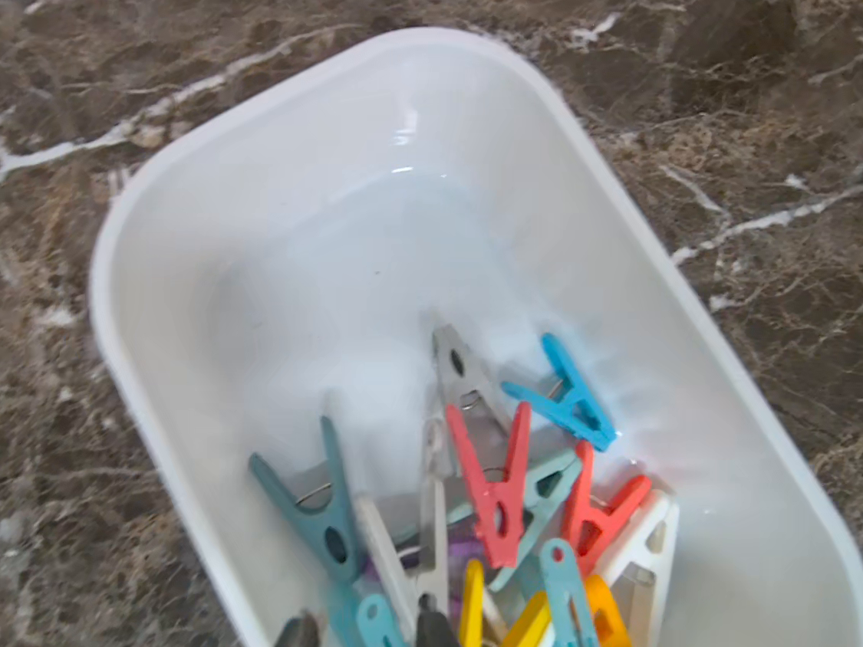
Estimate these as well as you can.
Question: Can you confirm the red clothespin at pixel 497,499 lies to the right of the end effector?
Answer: yep

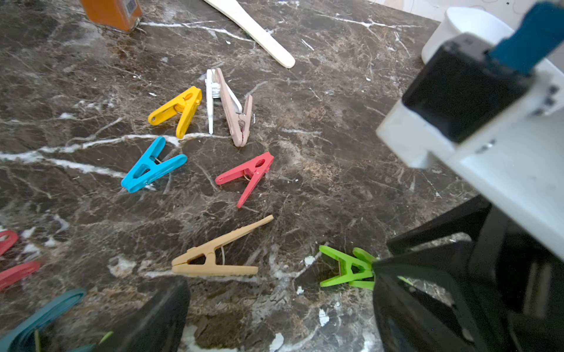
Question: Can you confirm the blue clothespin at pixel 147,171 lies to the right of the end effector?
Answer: nope

